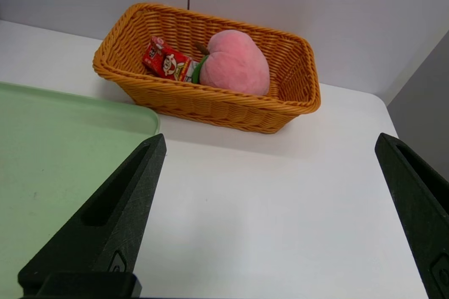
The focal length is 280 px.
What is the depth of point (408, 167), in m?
0.092
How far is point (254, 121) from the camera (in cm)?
39.4
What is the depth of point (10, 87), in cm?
37.7
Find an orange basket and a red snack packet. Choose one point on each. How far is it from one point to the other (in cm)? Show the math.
Orange basket: pixel (227, 112), depth ~ 38.1 cm
Red snack packet: pixel (166, 65), depth ~ 40.6 cm
Difference in the image plane ~ 11.8 cm
Depth difference = 40.6 - 38.1 = 2.5 cm
Straight-line distance = sqrt(difference in the image plane**2 + depth difference**2) = sqrt(11.8**2 + 2.5**2) = 12.1 cm
